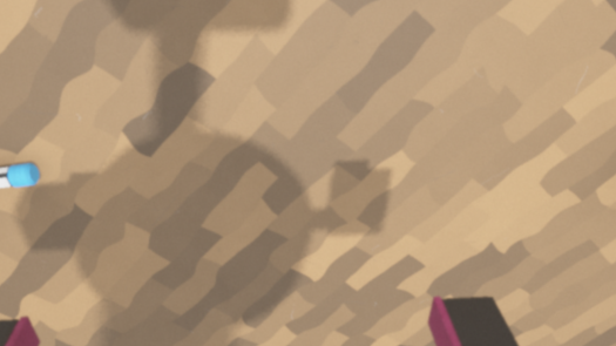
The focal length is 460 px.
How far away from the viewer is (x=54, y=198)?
20.4 cm

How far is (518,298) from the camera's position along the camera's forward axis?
27.1 centimetres

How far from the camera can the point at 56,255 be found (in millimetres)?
221

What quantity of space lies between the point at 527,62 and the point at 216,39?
12.4 cm

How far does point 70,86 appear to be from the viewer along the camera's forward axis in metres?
0.177

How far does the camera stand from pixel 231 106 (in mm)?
188

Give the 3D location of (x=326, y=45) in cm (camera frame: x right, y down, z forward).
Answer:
(0.7, -4.9, 17.8)

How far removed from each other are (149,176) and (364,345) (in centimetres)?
16.5

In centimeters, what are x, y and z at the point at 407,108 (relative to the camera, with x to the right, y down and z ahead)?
(4.2, -2.7, 19.7)

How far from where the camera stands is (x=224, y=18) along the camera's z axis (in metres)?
0.169

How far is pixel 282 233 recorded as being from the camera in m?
0.228

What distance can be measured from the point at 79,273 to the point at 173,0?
0.481 ft

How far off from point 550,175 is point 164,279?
19.6cm

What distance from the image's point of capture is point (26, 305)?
23.7 centimetres

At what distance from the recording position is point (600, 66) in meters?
0.195

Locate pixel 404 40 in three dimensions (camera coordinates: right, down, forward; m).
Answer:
(0.037, -0.051, 0.181)
